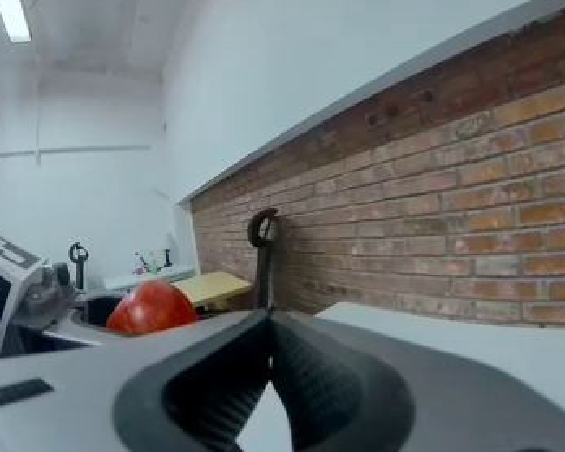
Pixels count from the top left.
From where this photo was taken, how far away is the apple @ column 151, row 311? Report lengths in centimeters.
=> 17.8 cm
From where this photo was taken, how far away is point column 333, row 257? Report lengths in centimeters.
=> 93.8 cm
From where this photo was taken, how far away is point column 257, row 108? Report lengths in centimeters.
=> 94.9 cm
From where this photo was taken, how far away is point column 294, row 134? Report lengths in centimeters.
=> 89.2 cm
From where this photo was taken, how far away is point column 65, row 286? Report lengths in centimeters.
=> 19.1 cm
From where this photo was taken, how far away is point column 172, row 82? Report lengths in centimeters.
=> 201.4 cm
